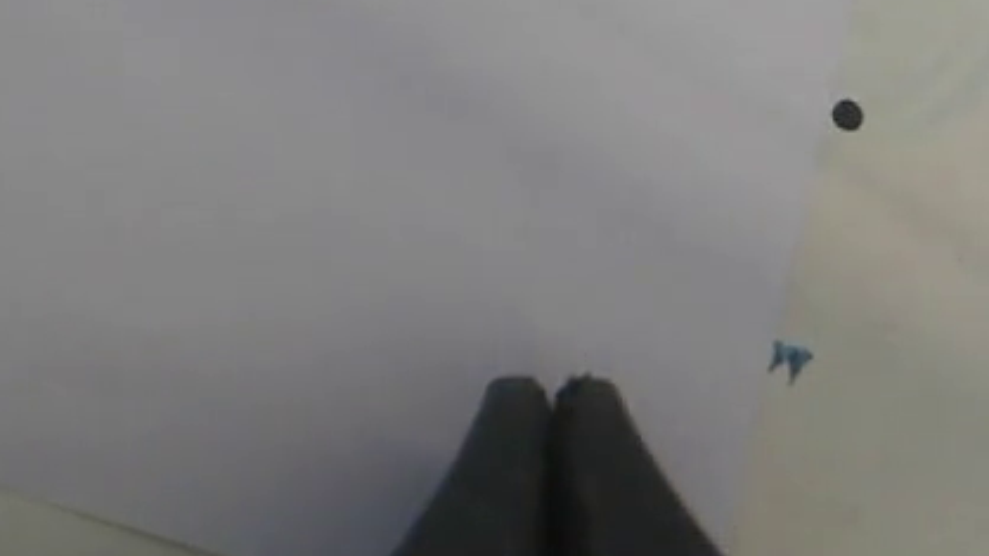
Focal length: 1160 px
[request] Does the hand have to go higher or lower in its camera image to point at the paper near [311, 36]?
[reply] up
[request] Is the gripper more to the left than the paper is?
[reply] nope
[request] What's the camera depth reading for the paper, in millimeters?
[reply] 132 mm
